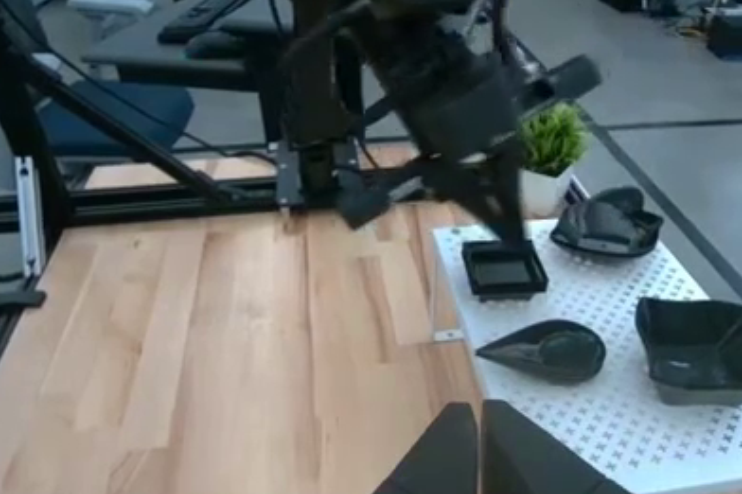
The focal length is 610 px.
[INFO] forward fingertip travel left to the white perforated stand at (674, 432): 27cm.
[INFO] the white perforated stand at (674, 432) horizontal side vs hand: Right.
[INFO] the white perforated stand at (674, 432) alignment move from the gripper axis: Right: 16cm, down: 16cm.
